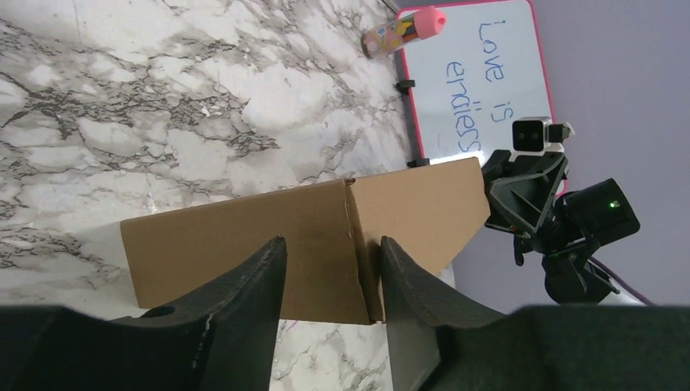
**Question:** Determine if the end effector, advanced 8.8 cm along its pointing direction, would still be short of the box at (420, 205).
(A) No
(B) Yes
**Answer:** A

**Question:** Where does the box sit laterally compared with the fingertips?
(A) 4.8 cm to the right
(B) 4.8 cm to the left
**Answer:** A

